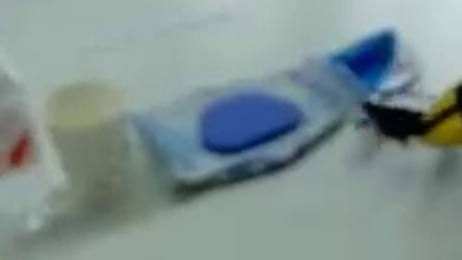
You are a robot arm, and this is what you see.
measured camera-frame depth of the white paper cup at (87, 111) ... 31 centimeters
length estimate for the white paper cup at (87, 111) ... 10 centimeters
